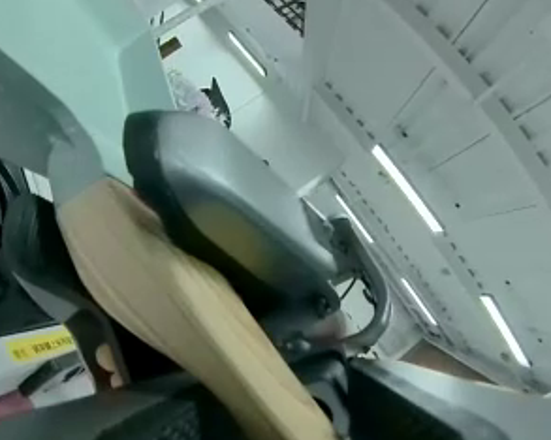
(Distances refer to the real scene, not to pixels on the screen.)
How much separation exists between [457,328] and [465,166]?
12.074 ft

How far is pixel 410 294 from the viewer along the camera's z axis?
4788 mm

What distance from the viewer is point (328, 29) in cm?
279.2

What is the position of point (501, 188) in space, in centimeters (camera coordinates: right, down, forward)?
(200.0, -29.1, 208.3)

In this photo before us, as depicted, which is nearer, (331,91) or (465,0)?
(465,0)

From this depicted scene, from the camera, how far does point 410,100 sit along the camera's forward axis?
98.42 inches

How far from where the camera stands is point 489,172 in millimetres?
2109

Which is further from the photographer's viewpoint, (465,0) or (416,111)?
(416,111)

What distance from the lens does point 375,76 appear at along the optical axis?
2.75m

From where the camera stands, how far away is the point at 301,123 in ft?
15.69

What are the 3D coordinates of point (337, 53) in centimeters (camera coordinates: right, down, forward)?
(70.4, -198.8, 305.1)

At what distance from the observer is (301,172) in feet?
15.85

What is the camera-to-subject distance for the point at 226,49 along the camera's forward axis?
469.8 centimetres

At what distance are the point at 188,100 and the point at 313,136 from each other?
4.59 meters

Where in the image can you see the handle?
(219, 337)

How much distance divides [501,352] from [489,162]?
334.8cm

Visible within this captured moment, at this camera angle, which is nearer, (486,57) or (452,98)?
(486,57)

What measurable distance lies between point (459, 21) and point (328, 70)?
7.118ft

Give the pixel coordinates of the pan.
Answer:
[12, 10]
